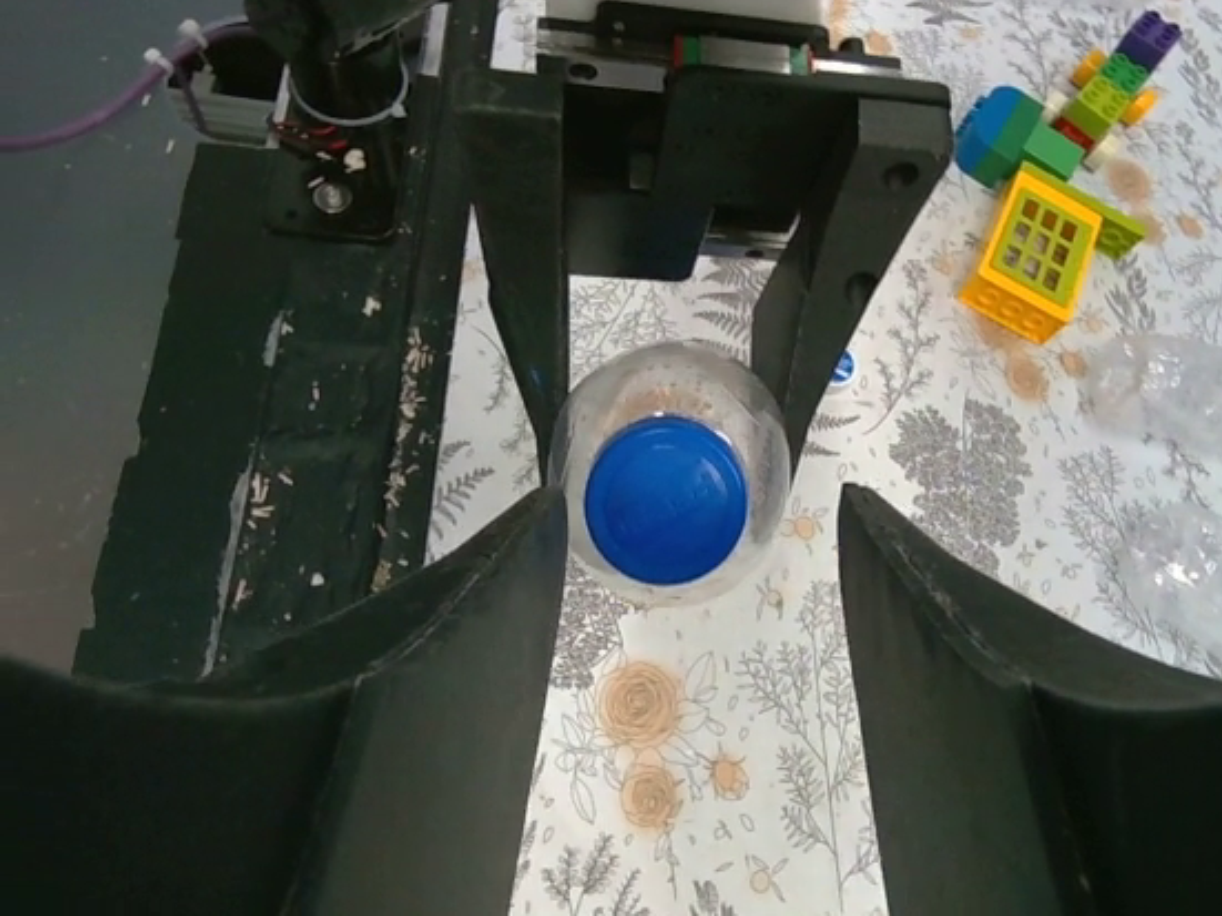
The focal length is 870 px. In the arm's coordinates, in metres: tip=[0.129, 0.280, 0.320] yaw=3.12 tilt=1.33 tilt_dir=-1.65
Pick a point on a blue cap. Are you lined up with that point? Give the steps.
Blue cap: at (668, 493)
Going straight down, the gripper lands at: (696, 514)
Gap right in the picture: about -0.005 m
Gap up in the picture: about 0.004 m
Picture right, in the arm's axes = (cos(yaw), sin(yaw)) = (cos(3.12), sin(3.12)) = (-1.000, 0.022)
Picture up, in the arm's axes = (-sin(yaw), cos(yaw)) = (-0.022, -1.000)
Move = gap right * picture right + gap up * picture up = -0.005 * (-1.000, 0.022) + 0.004 * (-0.022, -1.000) = (0.005, -0.004) m
Target = tip + move = (0.129, 0.280) + (0.005, -0.004) = (0.134, 0.276) m
Distance to move = sqrt(0.005^2 + (-0.004)^2) = 0.006 m
Lined up (within 0.02 m)? 0.006 < 0.02, so yes
